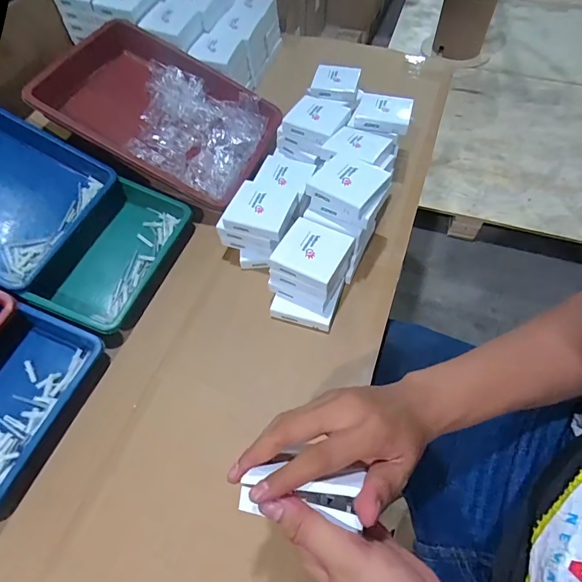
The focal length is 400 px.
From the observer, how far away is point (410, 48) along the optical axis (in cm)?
191.4

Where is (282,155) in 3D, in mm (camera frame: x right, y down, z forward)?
(-13, -223, 662)

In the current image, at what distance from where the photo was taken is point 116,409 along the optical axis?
0.502 metres

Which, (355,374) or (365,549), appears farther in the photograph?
(355,374)

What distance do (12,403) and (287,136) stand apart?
53.0cm

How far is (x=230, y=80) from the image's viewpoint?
716 mm

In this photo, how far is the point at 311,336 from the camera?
0.558m

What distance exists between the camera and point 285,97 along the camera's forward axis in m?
1.155

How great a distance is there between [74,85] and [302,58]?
1.875ft

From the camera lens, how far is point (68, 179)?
622 mm

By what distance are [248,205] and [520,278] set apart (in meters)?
1.269

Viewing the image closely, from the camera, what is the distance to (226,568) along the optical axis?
0.410 m

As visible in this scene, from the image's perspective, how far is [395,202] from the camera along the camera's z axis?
0.663m

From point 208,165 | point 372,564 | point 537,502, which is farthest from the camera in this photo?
point 208,165

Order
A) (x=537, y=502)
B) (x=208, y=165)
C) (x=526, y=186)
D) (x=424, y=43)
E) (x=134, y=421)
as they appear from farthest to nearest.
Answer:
(x=424, y=43) → (x=526, y=186) → (x=208, y=165) → (x=134, y=421) → (x=537, y=502)

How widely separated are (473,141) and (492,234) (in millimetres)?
441

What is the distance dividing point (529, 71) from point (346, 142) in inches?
73.00

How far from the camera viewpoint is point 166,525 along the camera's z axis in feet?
1.409

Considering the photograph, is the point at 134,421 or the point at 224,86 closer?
the point at 134,421

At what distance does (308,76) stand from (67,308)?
2.805 ft

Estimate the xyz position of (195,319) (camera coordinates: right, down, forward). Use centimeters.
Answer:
(-13.8, 4.1, 58.5)

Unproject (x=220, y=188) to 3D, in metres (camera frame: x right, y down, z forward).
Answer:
(-0.120, -0.175, 0.687)
